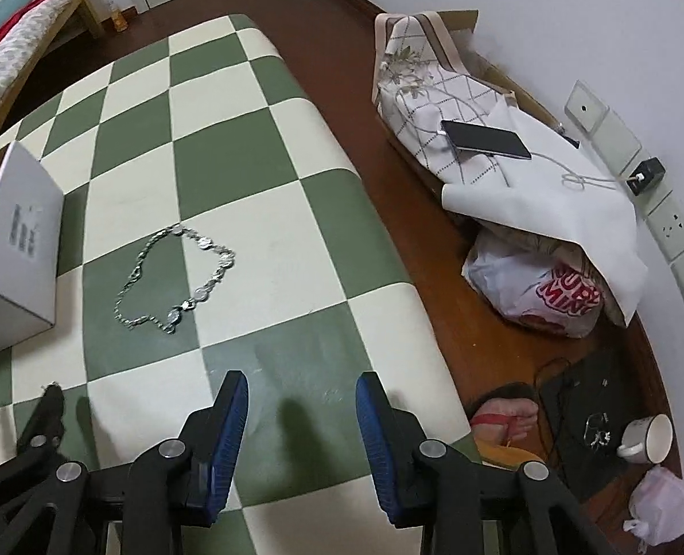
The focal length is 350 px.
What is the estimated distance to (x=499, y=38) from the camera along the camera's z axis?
57.4 cm

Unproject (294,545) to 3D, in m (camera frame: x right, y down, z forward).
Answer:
(-0.017, 0.112, 0.116)

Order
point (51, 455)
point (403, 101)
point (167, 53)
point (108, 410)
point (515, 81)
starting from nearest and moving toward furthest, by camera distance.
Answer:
1. point (51, 455)
2. point (108, 410)
3. point (167, 53)
4. point (403, 101)
5. point (515, 81)

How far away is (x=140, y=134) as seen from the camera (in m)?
0.223

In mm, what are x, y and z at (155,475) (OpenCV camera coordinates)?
(-40, 43, 60)

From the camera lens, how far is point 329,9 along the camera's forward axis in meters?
1.134

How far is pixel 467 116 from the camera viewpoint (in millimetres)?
547

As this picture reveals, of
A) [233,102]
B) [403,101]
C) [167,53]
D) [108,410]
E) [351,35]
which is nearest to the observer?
[108,410]

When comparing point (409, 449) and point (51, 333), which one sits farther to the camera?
point (51, 333)

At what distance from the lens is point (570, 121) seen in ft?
1.686

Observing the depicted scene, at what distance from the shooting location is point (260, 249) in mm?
175

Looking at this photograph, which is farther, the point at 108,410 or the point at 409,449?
the point at 108,410

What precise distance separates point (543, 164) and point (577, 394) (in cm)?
39.5

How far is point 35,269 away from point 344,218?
184mm

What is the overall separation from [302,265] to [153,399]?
9.8 cm

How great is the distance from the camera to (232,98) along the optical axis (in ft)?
0.756

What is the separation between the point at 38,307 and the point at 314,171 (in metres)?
0.181

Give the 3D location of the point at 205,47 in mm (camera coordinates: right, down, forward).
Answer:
(-125, -228, 275)

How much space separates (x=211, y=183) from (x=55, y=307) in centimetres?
12.6

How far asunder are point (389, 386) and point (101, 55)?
75.53 inches

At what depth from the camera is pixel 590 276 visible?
15.33 inches

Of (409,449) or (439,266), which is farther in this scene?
(439,266)

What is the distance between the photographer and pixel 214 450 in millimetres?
73
